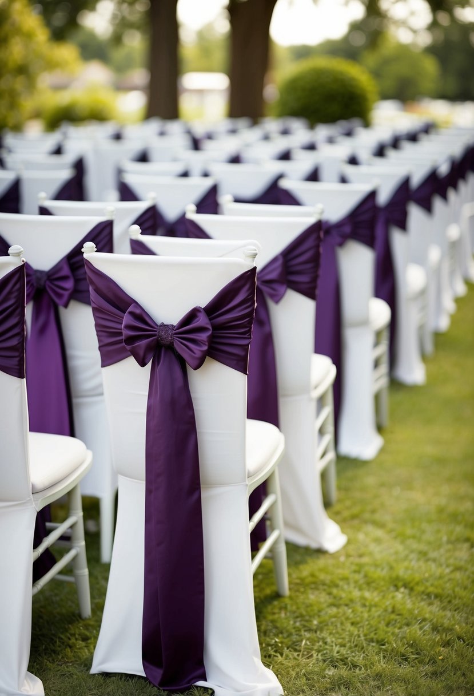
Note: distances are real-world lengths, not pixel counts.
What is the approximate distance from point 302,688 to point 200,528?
1.85ft

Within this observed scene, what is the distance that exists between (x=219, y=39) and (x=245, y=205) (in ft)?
192

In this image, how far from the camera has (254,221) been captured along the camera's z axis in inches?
106

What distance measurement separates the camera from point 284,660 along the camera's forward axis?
92.2 inches

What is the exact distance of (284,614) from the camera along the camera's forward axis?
2.59 m

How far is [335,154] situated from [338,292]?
2.30 metres

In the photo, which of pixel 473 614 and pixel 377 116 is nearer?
pixel 473 614

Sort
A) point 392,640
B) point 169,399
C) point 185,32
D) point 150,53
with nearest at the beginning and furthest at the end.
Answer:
point 169,399
point 392,640
point 150,53
point 185,32

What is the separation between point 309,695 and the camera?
7.18ft

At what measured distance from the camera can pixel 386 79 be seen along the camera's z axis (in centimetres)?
4962

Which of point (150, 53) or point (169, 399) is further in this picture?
point (150, 53)

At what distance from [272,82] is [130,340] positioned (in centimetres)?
2972

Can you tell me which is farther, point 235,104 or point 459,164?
point 235,104

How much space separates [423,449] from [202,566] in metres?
2.10

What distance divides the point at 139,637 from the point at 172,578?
0.84 ft

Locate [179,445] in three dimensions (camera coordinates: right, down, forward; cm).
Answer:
(-15, 26, 206)

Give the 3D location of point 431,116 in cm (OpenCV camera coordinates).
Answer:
(589, -700, 2364)

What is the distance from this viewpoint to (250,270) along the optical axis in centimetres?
197

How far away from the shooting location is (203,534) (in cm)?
219

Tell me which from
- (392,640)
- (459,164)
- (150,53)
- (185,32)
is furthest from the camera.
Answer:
(185,32)

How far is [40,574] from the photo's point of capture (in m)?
2.49

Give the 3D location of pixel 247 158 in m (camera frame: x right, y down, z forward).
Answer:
(0.08, -1.34, 5.52)

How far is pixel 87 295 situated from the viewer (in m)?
2.72
